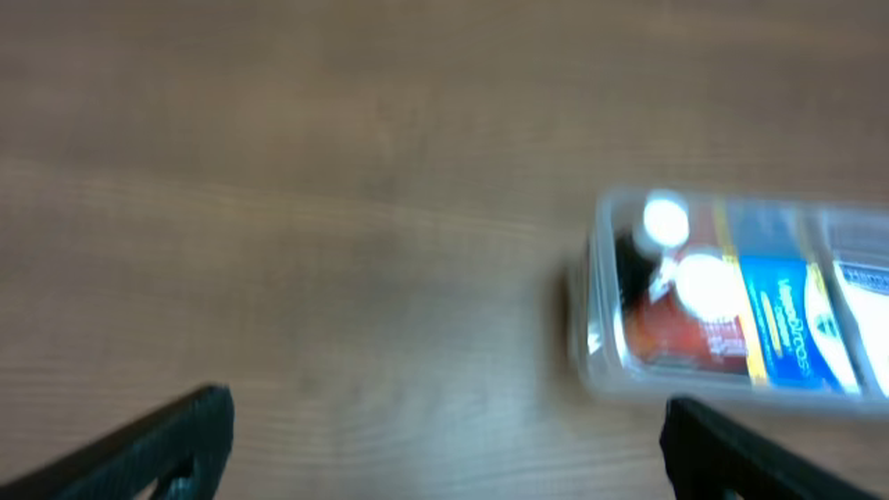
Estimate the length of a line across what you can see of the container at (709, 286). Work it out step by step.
Actual size ≈ 13.8 cm
Edges: (725, 400), (738, 198)
Size in the image = √((738 − 725)² + (400 − 198)²) = 202 px
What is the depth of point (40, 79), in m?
0.447
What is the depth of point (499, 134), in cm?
45.8
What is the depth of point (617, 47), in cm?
53.2
